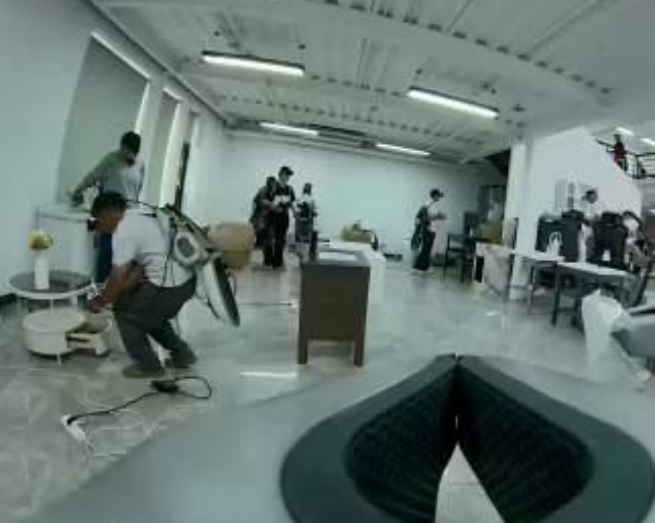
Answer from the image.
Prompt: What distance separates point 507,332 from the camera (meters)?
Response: 2.96 metres

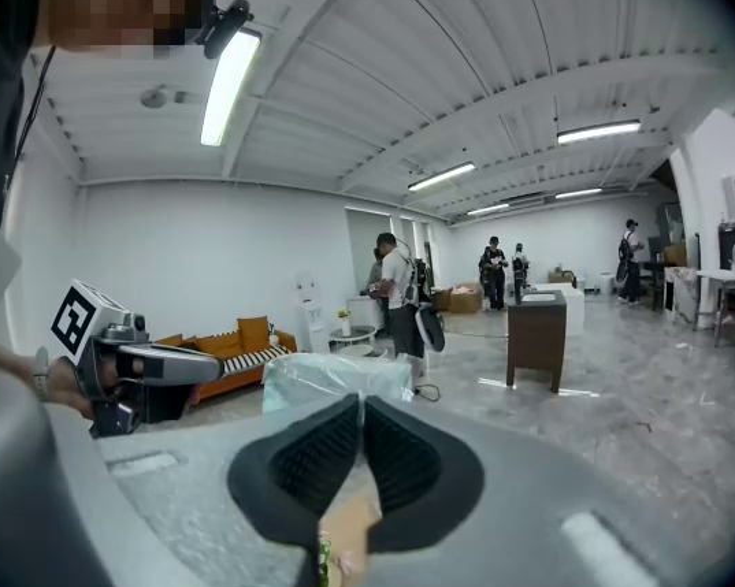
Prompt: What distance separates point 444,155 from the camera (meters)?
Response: 3.06 metres

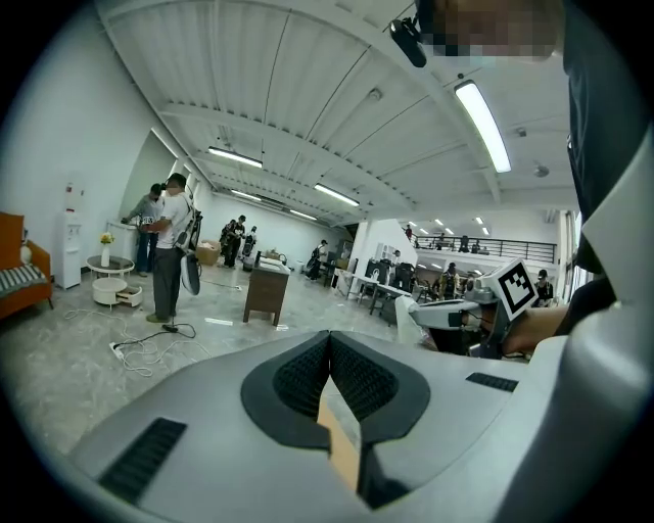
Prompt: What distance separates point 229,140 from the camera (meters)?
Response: 2.57 metres

